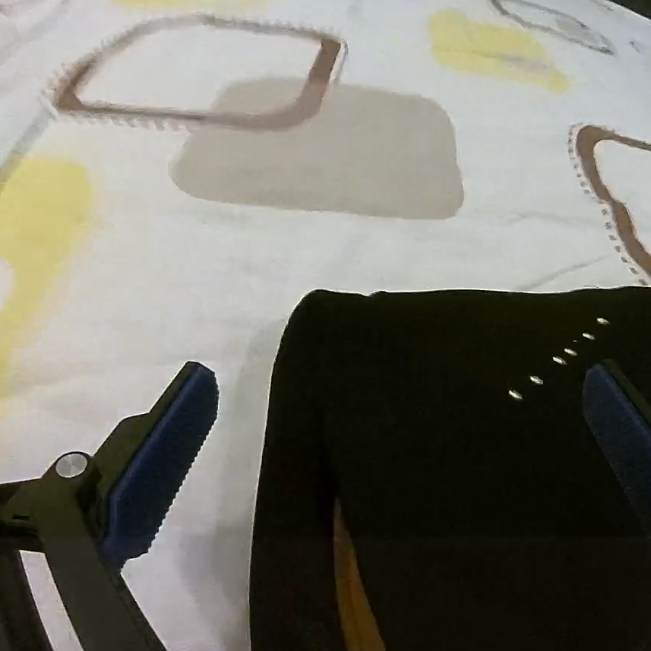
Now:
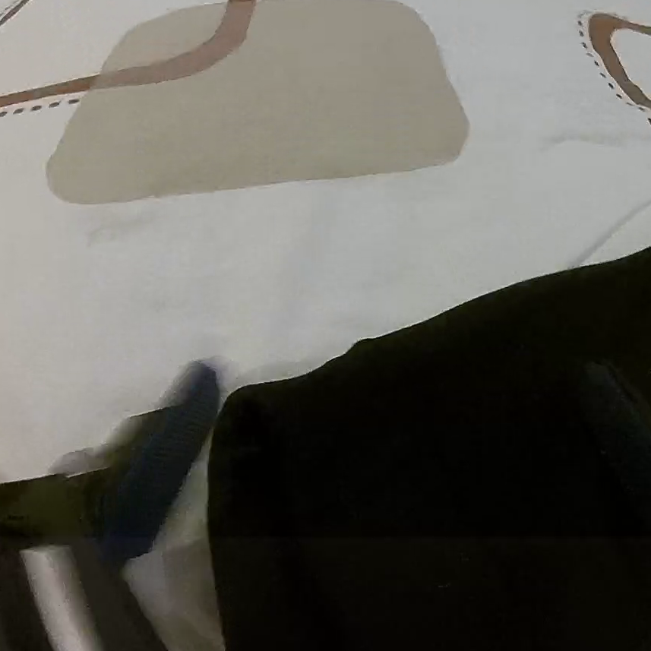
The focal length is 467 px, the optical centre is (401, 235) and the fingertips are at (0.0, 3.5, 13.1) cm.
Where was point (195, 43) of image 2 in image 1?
[281, 106]
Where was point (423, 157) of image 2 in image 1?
[429, 212]
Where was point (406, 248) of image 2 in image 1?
[408, 263]
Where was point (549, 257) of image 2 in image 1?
[499, 285]
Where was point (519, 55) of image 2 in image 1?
[514, 153]
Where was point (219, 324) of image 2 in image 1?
[285, 289]
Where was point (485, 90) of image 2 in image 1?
[482, 173]
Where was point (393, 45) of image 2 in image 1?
[423, 133]
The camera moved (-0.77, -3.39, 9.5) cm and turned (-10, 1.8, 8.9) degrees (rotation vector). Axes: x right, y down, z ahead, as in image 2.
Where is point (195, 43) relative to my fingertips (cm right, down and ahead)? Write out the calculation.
In image 1: (281, 106)
Lens distortion: too large to triangulate
Depth by eye ~ 23.0 cm
Right of the camera ~ -11.7 cm
Down from the camera ~ -10.9 cm
From the fingertips = (right, down, depth) - fingertips = (-11.7, -10.9, 23.0) - (0.0, 3.5, 13.1) = (-11.7, -14.4, 9.9) cm
Between the fingers? no
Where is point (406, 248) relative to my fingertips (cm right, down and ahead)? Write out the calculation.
In image 1: (408, 263)
Lens distortion: small
Corrected for the turn = (408, 263) rotated by (10, -1.8, -8.9) degrees = (391, 181)
Parallax in y = 181 - 248 = -67 px
Pixels from centre = 181 - 235 = -54 px
Depth = (focal length * move down - pixels from centre * move ahead) / parallax = (467 * (-3.39) - (-54) * 9.5) / (-67) = (-1583.13 - (-513)) / (-67) = -1070.13 / (-67) = 16.0 cm
Right of the camera = (x - centre x) * depth / focal length = (406 - 401) * 16.0 / 467 = 0.2 cm
Down from the camera = (y - centre y) * depth / focal length = (248 - 235) * 16.0 / 467 = 0.4 cm
From the fingertips = (right, down, depth) - fingertips = (0.2, 0.4, 16.0) - (0.0, 3.5, 13.1) = (0.2, -3.1, 2.9) cm
Between the fingers? no
